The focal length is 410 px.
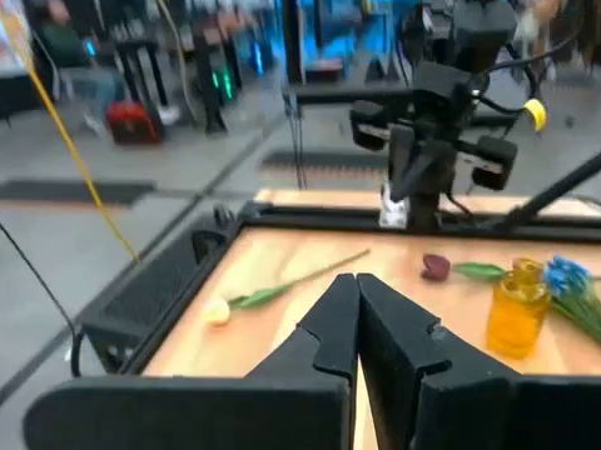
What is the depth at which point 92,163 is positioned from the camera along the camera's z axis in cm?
388.9

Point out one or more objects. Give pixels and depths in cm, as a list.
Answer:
- cream tulip (219, 310): 60.1 cm
- dark red tulip (435, 265): 64.9 cm
- yellow vase (516, 308): 47.5 cm

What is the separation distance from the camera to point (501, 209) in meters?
0.81

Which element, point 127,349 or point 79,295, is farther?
point 79,295

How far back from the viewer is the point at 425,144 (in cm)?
42.7

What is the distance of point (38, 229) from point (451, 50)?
3112 mm

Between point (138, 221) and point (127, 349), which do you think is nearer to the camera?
point (127, 349)

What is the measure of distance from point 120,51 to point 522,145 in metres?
3.85

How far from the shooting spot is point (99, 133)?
466.5cm

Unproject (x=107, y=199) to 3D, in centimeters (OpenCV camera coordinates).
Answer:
(-148.0, -19.7, 315.8)

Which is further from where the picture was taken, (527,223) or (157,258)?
(157,258)

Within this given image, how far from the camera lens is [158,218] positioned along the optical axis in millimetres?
2820

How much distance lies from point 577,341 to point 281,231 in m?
0.53

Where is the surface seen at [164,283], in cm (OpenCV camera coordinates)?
(-37.9, 16.3, 114.7)

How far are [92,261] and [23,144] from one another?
305.2 cm

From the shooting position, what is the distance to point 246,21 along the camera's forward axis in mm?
5037

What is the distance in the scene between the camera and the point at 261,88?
561.6 cm

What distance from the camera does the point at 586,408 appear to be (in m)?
0.03
